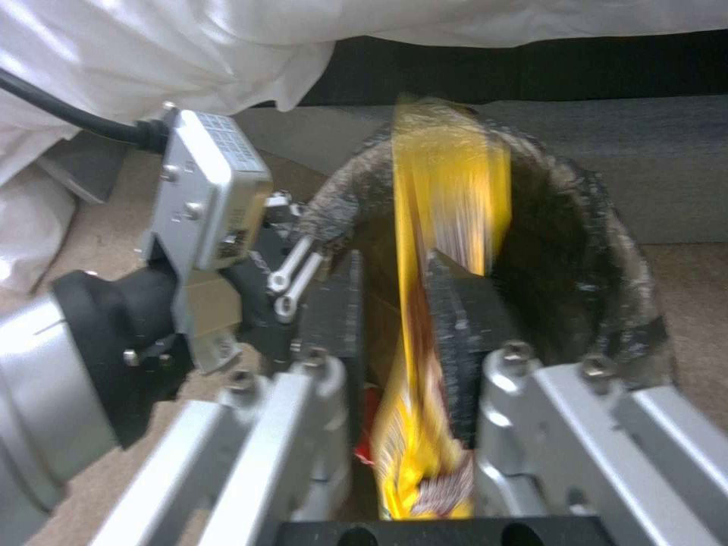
> Is the point at (21, 292) more distant from the camera than 40cm? Reply YES or NO.
YES
